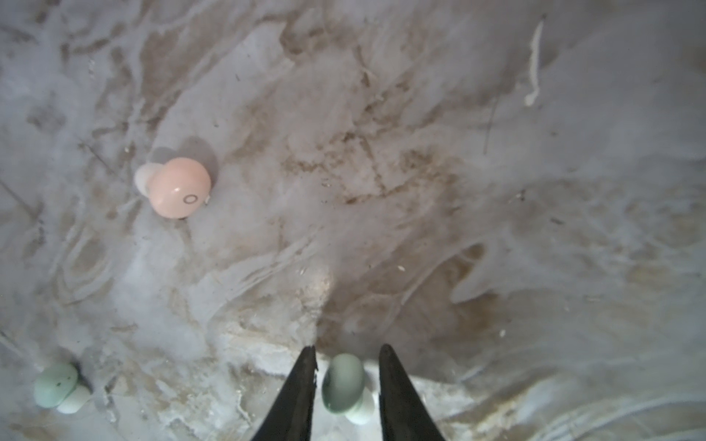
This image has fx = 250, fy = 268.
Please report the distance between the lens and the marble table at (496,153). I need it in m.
Somewhere near 0.071 m.

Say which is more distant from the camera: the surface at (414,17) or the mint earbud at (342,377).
The mint earbud at (342,377) is further away.

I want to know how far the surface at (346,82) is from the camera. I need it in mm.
It's 74 mm away.

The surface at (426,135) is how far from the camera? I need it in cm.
Estimated at 7.4 cm.

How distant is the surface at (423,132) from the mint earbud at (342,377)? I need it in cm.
Approximately 8.7 cm.

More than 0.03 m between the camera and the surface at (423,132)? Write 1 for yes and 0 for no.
1

